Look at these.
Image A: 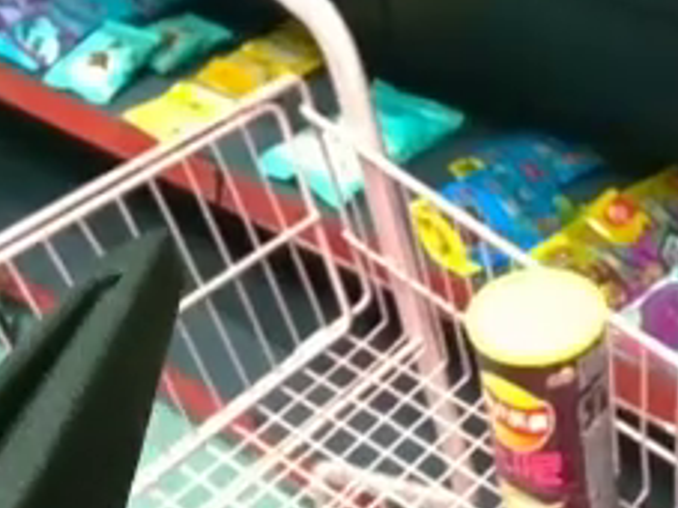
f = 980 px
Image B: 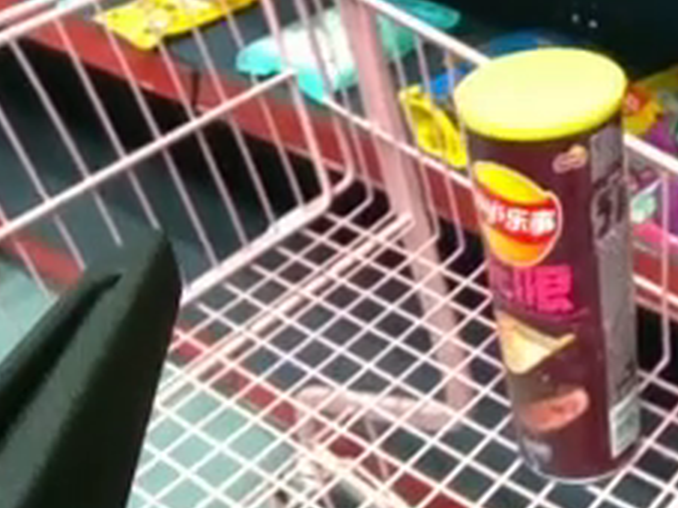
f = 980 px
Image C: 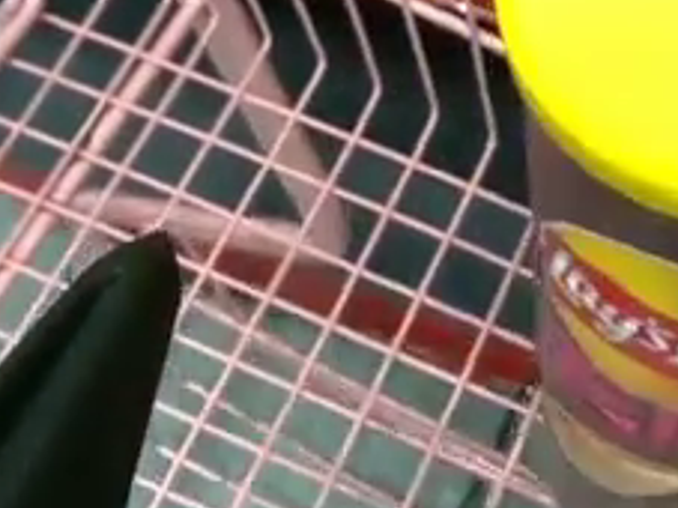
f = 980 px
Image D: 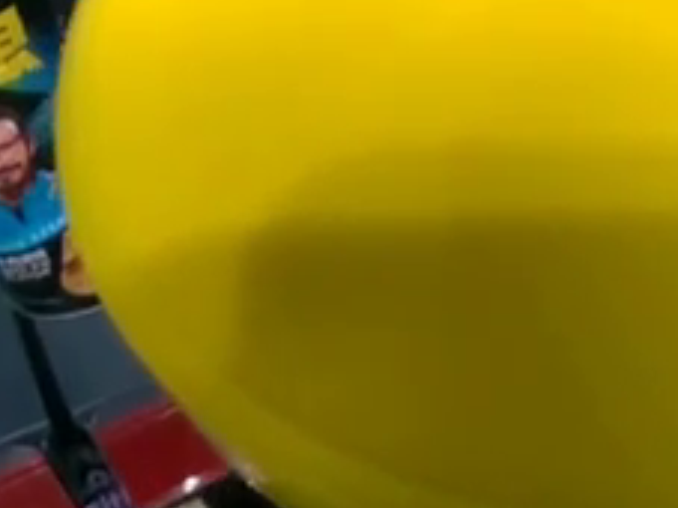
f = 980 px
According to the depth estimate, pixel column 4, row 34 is 31.3 centimeters from the camera.
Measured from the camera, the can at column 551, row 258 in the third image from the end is 40.0 centimeters away.
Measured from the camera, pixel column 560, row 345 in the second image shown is 42.5 centimeters away.
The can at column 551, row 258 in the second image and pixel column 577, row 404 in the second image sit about 8.5 centimeters from each other.
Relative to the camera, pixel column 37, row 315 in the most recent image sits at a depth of 39.9 centimeters.
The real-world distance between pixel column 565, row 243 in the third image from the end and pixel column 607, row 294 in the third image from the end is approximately 3.6 centimeters.
